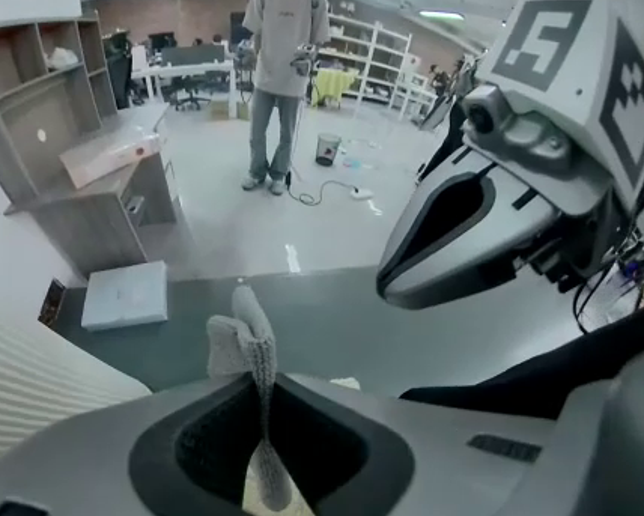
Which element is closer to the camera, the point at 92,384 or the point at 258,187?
the point at 92,384

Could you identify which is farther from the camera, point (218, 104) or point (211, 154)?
point (218, 104)

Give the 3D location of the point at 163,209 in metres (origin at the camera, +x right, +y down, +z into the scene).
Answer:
(-1.016, -0.332, 1.231)

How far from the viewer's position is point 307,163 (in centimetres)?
226.7

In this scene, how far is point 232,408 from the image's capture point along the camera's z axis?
7.3cm

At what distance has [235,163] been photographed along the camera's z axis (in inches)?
78.56

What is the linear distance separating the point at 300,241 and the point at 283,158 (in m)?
0.74

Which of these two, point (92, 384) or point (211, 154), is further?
point (211, 154)

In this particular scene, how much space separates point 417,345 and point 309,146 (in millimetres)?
2397

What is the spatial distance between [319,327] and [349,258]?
0.78 meters

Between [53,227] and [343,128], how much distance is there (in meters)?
3.54

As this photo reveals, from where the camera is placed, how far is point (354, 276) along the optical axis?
1.03m

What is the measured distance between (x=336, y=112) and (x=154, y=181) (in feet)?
12.14

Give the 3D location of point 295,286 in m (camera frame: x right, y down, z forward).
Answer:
(-0.104, 0.116, 0.916)

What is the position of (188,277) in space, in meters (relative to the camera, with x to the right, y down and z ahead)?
(-0.736, 0.109, 1.119)

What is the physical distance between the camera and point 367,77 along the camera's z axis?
3.95 meters

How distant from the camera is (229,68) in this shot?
2313 mm

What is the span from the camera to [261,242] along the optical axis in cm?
142.2

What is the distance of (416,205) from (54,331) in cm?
115.0

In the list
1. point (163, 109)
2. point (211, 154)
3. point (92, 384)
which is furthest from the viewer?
point (211, 154)

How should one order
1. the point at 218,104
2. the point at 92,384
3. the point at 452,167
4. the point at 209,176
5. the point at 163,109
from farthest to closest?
the point at 218,104 > the point at 209,176 > the point at 163,109 > the point at 92,384 > the point at 452,167

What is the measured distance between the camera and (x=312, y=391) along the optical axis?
0.276 ft

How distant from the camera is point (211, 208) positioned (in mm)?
1516
